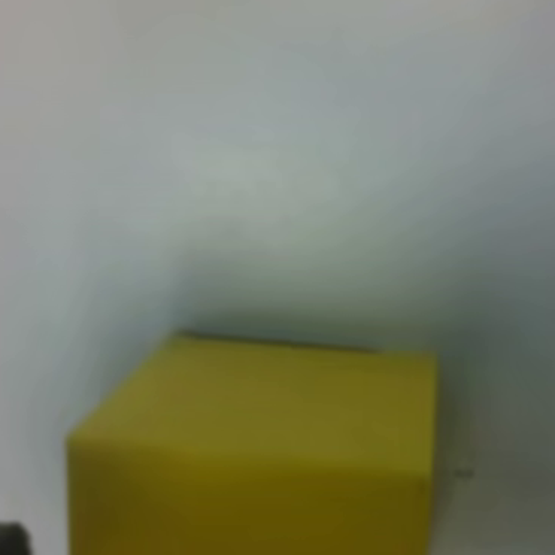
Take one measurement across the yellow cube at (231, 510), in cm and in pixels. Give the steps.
Real size ≈ 3.8 cm
Edges: (70, 510), (431, 510)
Size in pixels = 431 - 70 = 361 px
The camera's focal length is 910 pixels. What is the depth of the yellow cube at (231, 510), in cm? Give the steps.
Depth = focal length · real size / size in pixels = 910 · 3.8 / 361 = 9.6 cm
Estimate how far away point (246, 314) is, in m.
0.13
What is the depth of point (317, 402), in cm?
11.0
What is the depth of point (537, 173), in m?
0.12
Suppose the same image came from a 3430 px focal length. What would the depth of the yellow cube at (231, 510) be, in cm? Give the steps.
Depth = focal length · real size / size in pixels = 3430 · 3.8 / 361 = 36.1 cm
